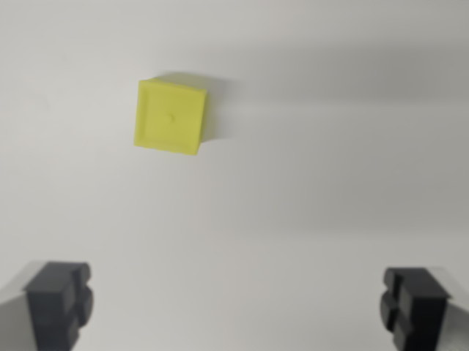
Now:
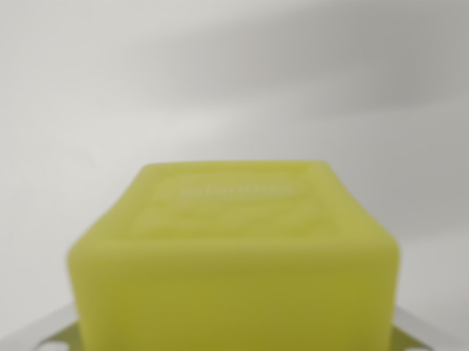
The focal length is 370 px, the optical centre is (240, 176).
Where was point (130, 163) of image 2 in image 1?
[80, 114]
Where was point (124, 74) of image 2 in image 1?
[89, 41]
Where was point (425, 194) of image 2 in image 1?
[311, 185]
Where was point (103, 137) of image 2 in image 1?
[61, 88]
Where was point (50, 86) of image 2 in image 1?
[25, 38]
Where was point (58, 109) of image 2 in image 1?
[28, 57]
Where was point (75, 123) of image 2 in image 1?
[40, 72]
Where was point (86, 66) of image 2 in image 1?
[58, 28]
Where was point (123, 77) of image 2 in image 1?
[87, 43]
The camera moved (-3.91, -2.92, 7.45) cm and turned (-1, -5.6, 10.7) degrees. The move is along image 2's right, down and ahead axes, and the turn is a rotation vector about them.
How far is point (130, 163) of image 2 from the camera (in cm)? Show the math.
Match in image 1: (80, 114)
Lens distortion: small
With the camera's turn undone = (80, 114) rotated by (1, 5.6, -10.7) degrees = (112, 136)
Disparity in y = 136 - 163 = -27 px
Pixels from centre = 136 - 176 = -40 px
Depth = (focal length * move down - pixels from centre * move ahead) / disparity = (370 * (-2.92) - (-40) * 7.45) / (-27) = (-1080.4 - (-298)) / (-27) = -782.4 / (-27) = 29.0 cm
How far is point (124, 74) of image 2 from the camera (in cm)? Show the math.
Match in image 1: (89, 41)
Lens distortion: small
With the camera's turn undone = (89, 41) rotated by (1, 5.6, -10.7) degrees = (107, 65)
Disparity in x = 107 - 124 = -17 px
Pixels from centre = 107 - 240 = -133 px
Depth = (focal length * move right - pixels from centre * move ahead) / disparity = (370 * (-3.91) - (-133) * 7.45) / (-17) = (-1446.7 - (-990.85)) / (-17) = -455.85 / (-17) = 26.8 cm
